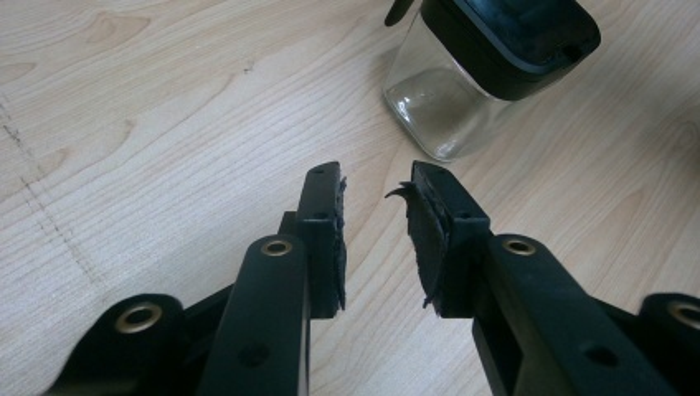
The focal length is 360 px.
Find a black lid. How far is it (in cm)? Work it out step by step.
Pixel: (515, 42)
Edges: (448, 50), (591, 50)
Size in the image = 591 - 448 = 143 px
Physical size ~ 6.8 cm
Distance from the camera = focal length * physical size / size in the image = 360 * 6.8 / 143 = 17.1 cm
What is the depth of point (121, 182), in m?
0.180
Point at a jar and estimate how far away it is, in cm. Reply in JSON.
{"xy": [487, 50], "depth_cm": 15.7}
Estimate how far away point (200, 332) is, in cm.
6.5
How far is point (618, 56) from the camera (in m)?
0.332
